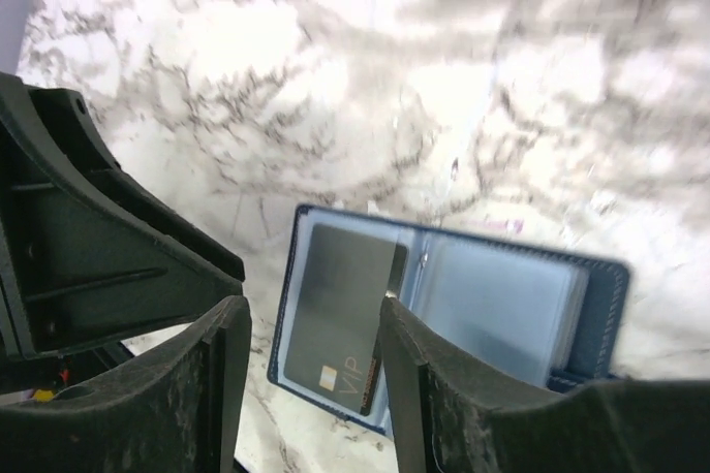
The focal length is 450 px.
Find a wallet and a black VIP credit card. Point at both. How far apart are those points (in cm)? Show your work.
Wallet: pixel (522, 302), depth ≈ 16.8 cm
Black VIP credit card: pixel (355, 262), depth ≈ 21.9 cm
Difference in the image plane ≈ 6.2 cm
Depth difference = 21.9 − 16.8 = 5.1 cm
Distance = √(difference in the image plane² + depth difference²) = √(6.2² + 5.1²) = 8.0 cm
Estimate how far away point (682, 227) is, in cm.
15.7
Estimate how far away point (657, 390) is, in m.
0.03
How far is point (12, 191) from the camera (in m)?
0.15
